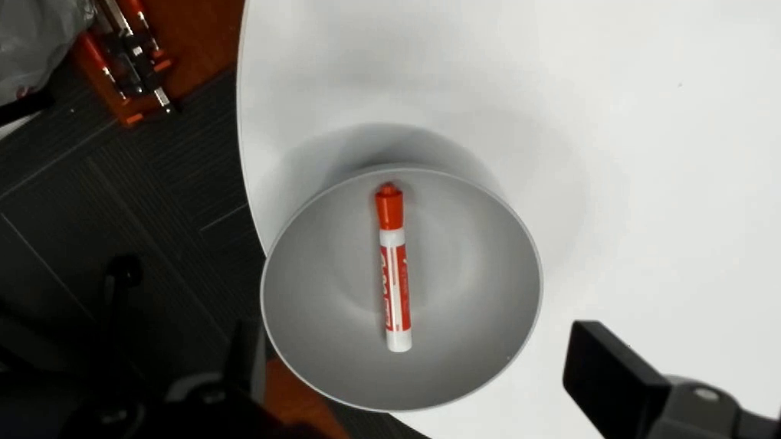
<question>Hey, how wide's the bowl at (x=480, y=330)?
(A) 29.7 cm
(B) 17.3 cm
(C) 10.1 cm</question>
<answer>B</answer>
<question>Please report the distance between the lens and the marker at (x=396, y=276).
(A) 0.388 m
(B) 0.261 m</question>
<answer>A</answer>
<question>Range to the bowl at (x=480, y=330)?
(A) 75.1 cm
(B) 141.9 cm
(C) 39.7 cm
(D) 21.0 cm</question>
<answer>C</answer>
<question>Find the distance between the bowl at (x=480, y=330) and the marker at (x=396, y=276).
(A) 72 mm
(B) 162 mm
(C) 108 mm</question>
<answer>A</answer>
